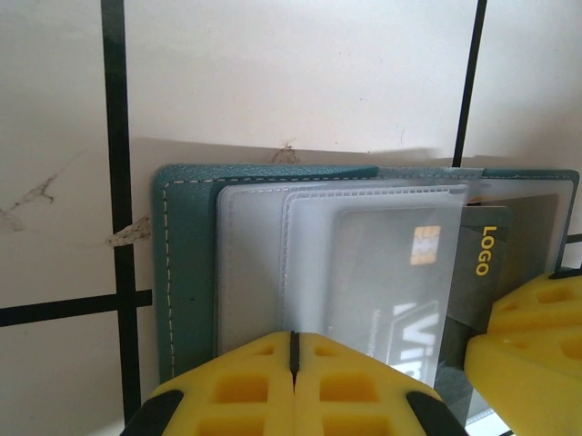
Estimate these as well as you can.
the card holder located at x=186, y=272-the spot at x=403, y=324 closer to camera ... The card holder located at x=186, y=272.
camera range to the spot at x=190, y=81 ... 7.5 cm.
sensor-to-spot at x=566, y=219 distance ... 13.9 cm.
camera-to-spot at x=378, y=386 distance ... 6.7 cm.
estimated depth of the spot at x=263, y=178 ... 8.0 cm.
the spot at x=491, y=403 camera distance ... 10.5 cm.
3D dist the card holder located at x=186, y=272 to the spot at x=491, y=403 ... 9.6 cm.
